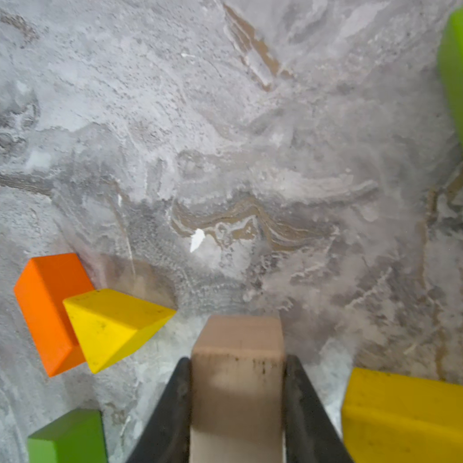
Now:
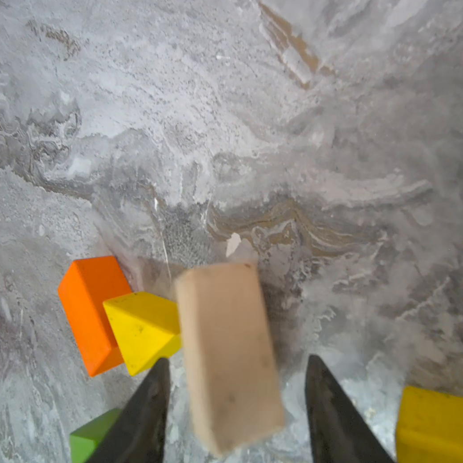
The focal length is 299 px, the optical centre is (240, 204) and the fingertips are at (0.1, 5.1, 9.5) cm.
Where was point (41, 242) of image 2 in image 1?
out of view
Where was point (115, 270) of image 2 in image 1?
[76, 268]
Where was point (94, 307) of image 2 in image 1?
[54, 305]
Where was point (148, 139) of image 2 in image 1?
[111, 134]
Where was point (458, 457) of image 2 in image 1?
[392, 425]
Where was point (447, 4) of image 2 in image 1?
[392, 20]
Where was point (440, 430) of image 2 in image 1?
[379, 404]
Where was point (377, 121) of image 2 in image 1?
[331, 124]
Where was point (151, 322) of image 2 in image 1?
[114, 318]
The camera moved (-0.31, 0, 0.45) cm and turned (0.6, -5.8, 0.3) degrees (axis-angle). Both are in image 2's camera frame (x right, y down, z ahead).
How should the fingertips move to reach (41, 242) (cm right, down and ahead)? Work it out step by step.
In image 1: out of view, so can't triangulate
Depth ≈ 27.3 cm
Right of the camera ≈ -18.1 cm
Down from the camera ≈ 3.3 cm
Offset = (right, down, depth) − fingertips = (-18.1, 3.3, 27.3) − (0.1, 5.1, 9.5) = (-18.2, -1.8, 17.8) cm
Is that point where the fingertips would close? no
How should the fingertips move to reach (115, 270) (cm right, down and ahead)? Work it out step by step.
In image 1: (76, 268)
Lens distortion: small
Corrected for the turn = (76, 268) rotated by (-0.6, 5.8, -0.3) degrees = (113, 269)
Shift in x = 113 − 115 = -2 px, too small to triangulate
Depth ≈ 19.8 cm
Right of the camera ≈ -8.3 cm
Down from the camera ≈ 4.1 cm
Offset = (right, down, depth) − fingertips = (-8.3, 4.1, 19.8) − (0.1, 5.1, 9.5) = (-8.4, -1.0, 10.3) cm
Is that point where the fingertips would close? no
